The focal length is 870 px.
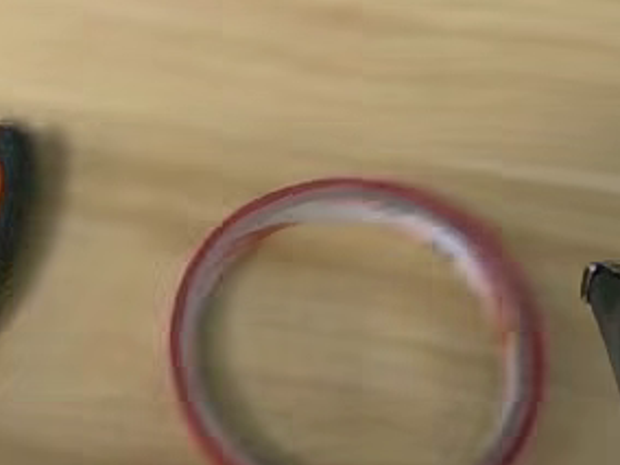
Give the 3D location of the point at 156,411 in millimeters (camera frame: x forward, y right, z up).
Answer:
(198, -36, -42)

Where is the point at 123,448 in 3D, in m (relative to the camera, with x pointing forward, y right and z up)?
(0.193, -0.042, -0.049)

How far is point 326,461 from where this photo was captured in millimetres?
198

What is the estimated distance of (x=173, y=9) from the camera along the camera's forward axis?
254 mm

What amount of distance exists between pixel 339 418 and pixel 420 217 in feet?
0.191

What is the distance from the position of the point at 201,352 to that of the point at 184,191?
4.5 centimetres

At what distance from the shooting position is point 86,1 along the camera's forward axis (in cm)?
25.2

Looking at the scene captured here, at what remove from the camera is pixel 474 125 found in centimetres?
24.8

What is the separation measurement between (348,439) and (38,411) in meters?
0.072

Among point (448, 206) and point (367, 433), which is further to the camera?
point (448, 206)

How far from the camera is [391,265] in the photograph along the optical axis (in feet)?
0.734

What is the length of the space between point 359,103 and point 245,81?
3.3 centimetres

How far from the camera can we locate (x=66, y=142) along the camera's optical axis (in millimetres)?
229

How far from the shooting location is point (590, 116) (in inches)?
10.01

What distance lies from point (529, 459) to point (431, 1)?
0.457ft

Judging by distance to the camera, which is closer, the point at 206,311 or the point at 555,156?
the point at 206,311

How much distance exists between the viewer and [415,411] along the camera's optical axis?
8.10 inches

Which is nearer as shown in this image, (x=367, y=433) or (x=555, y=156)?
(x=367, y=433)

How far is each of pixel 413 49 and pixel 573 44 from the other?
49 millimetres

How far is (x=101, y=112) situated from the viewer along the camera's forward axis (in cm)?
23.5

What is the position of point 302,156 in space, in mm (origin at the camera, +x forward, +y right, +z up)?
(236, -2, 21)
